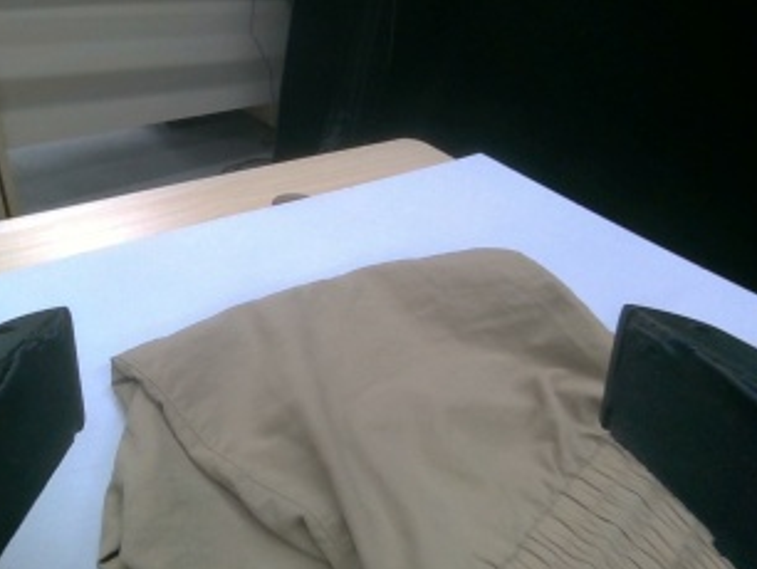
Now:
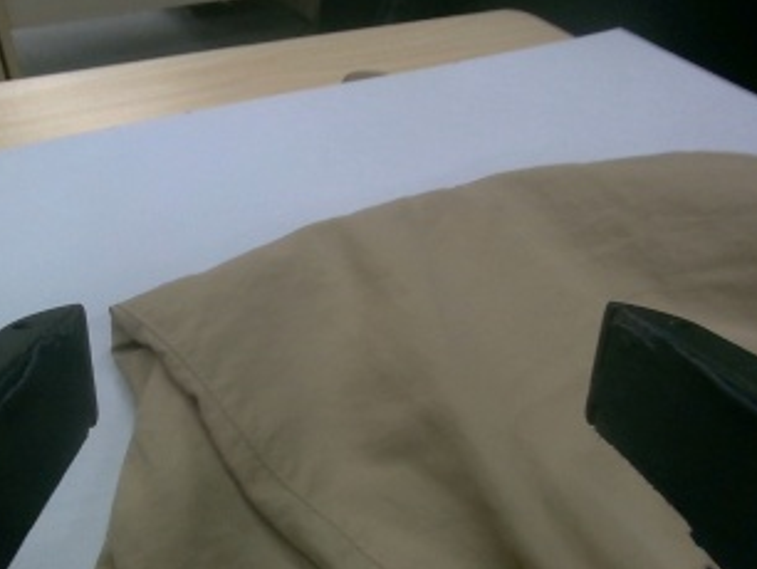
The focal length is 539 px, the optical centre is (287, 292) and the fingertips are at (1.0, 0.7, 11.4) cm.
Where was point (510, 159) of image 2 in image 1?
[381, 255]
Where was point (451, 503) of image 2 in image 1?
[301, 452]
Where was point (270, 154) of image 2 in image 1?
[214, 260]
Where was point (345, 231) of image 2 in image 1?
[256, 308]
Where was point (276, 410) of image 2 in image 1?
[208, 410]
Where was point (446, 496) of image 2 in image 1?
[299, 449]
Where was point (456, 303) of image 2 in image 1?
[323, 348]
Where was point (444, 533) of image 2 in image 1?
[298, 468]
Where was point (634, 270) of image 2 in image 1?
[440, 324]
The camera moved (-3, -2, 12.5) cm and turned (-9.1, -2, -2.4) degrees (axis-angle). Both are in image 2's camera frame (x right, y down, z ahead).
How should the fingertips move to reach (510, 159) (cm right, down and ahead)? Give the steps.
Same point in image 1: (381, 255)
Lens distortion: small
Corrected for the turn = (381, 255) rotated by (9.1, 2, 2.4) degrees = (406, 171)
Disparity in x = 406 − 510 = -104 px
Pixels from centre = 406 − 287 = 119 px
Depth = (focal length × move right − pixels from centre × move ahead) / disparity = (539 × (-3) − 119 × 12.5) / (-104) = (-1617 − 1487.5) / (-104) = -3104.5 / (-104) = 29.9 cm
Right of the camera = (x − centre x) × depth / focal length = (510 − 287) × 29.9 / 539 = 12.4 cm
Down from the camera = (y − centre y) × depth / focal length = (159 − 292) × 29.9 / 539 = -7.4 cm
Offset = (right, down, depth) − fingertips = (12.4, -7.4, 29.9) − (1.0, 0.7, 11.4) = (11.4, -8.1, 18.5) cm
Between the fingers? no
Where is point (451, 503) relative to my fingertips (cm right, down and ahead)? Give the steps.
Same point in image 1: (301, 452)
Lens distortion: small
Corrected for the turn = (301, 452) rotated by (9.1, 2, 2.4) degrees = (314, 363)
Disparity in y = 363 − 503 = -140 px
Pixels from centre = 363 − 292 = 71 px
Depth = (focal length × move down − pixels from centre × move ahead) / disparity = (539 × (-2) − 71 × 12.5) / (-140) = (-1078 − 887.5) / (-140) = -1965.5 / (-140) = 14.0 cm
Right of the camera = (x − centre x) × depth / focal length = (451 − 287) × 14.0 / 539 = 4.3 cm
Down from the camera = (y − centre y) × depth / focal length = (503 − 292) × 14.0 / 539 = 5.5 cm
Offset = (right, down, depth) − fingertips = (4.3, 5.5, 14.0) − (1.0, 0.7, 11.4) = (3.3, 4.8, 2.6) cm
Between the fingers? no
